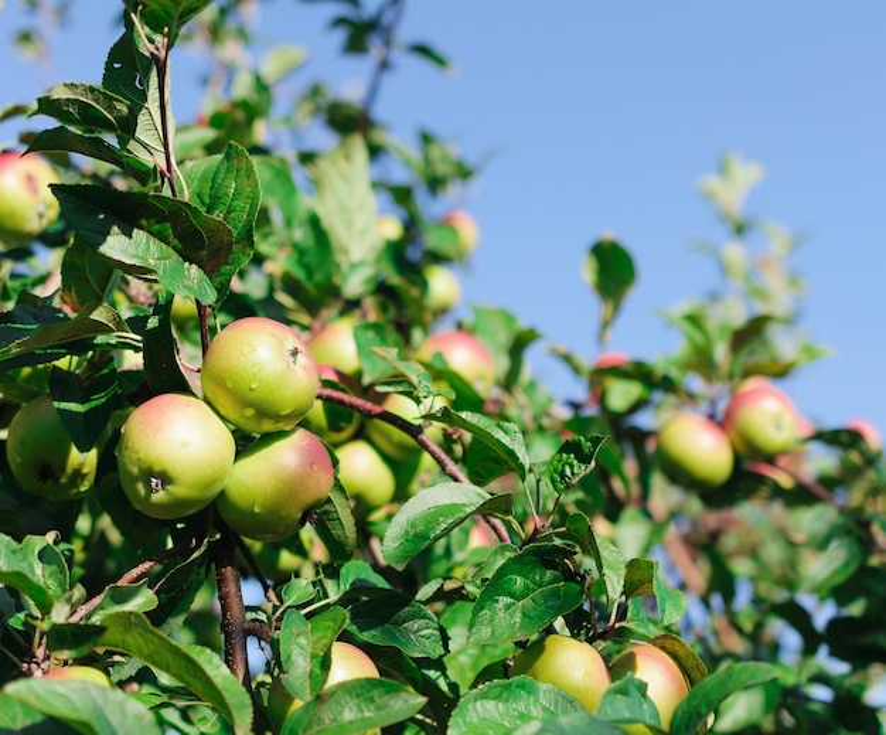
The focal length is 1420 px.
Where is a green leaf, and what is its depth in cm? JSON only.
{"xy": [435, 519], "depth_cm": 75.9}
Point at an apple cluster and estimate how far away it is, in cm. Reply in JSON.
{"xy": [207, 448], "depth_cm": 73.2}
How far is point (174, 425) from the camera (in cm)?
72.6
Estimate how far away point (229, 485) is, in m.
0.761
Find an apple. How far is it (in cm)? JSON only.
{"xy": [174, 456], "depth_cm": 71.8}
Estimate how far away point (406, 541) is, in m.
0.753
